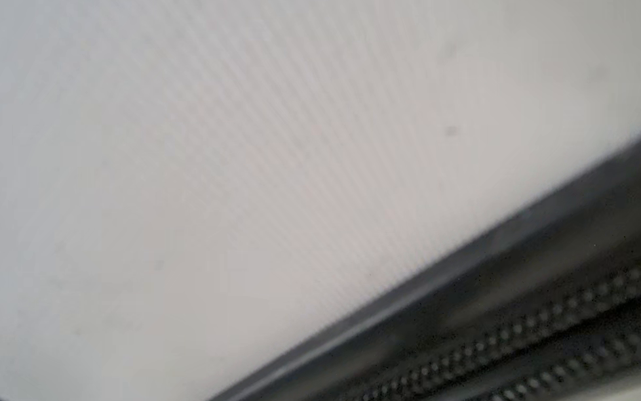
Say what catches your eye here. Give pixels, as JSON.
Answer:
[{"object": "suitcase", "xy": [180, 83]}]

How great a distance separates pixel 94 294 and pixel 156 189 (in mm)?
20

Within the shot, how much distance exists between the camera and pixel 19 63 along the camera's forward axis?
4.3 cm

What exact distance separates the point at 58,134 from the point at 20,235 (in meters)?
0.01

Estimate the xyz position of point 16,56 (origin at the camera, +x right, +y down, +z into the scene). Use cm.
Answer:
(-2.9, -1.3, 4.3)

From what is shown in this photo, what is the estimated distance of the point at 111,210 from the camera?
4.9 cm

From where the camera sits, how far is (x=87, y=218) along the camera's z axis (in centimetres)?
4.9

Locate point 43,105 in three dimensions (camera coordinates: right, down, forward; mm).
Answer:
(-28, -9, 44)

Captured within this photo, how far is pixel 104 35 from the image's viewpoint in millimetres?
43

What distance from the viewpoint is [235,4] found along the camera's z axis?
43 millimetres

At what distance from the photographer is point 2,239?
0.05 m

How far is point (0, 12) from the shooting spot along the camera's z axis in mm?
42

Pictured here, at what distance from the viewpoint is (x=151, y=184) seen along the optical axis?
0.05 m
